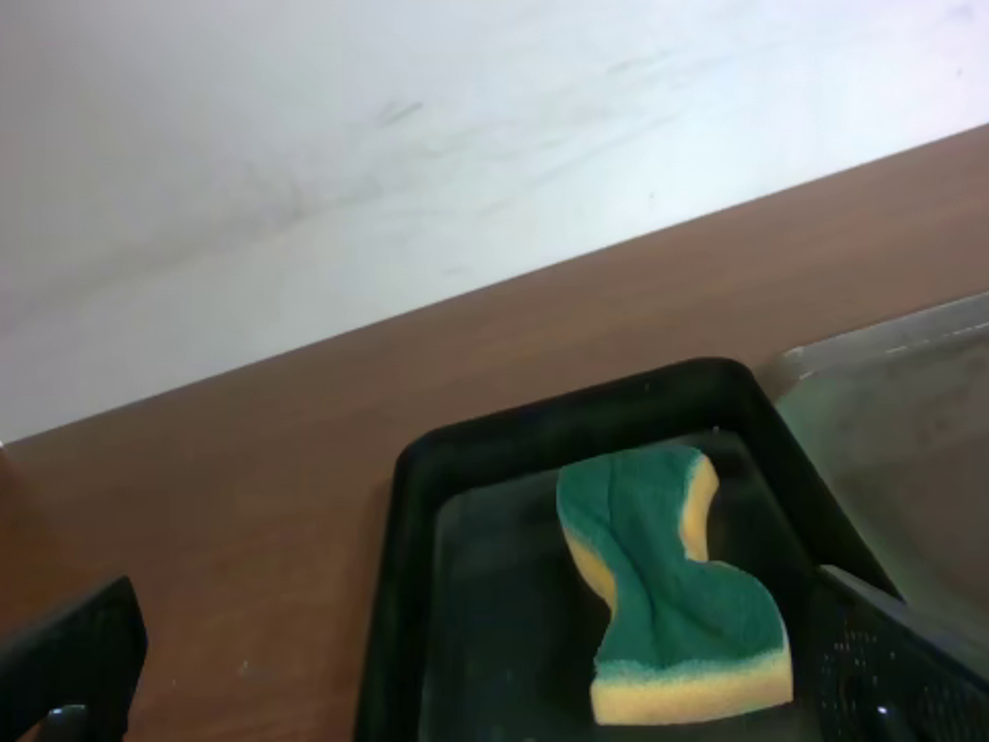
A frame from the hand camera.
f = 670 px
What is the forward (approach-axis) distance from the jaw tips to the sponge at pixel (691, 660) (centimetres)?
8 cm
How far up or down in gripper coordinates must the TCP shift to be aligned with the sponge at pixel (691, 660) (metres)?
0.11 m down
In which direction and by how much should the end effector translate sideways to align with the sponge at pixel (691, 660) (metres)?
0.07 m to the right
